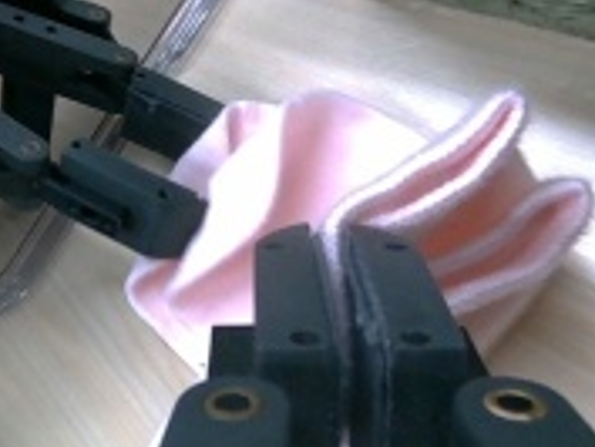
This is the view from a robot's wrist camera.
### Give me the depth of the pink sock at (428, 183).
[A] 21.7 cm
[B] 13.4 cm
B

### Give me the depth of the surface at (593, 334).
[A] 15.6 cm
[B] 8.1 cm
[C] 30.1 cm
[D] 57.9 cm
A

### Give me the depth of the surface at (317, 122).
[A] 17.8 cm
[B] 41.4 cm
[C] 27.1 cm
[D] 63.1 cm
A

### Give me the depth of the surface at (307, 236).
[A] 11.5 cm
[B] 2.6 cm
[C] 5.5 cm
A

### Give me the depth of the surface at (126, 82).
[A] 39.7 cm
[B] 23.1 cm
B

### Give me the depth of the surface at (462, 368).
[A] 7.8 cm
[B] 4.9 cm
A

